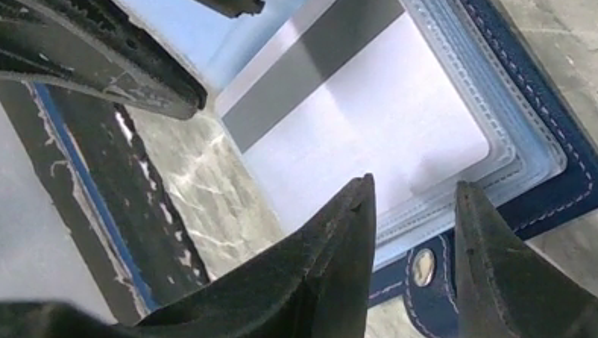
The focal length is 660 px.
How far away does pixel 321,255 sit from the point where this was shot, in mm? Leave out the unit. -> 98
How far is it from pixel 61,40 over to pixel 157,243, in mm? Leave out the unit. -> 195
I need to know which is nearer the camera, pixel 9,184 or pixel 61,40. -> pixel 61,40
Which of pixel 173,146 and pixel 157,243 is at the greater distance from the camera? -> pixel 157,243
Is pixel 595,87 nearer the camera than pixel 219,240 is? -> Yep.
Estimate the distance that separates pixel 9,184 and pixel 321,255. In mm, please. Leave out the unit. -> 381
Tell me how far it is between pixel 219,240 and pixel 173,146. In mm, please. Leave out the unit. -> 41
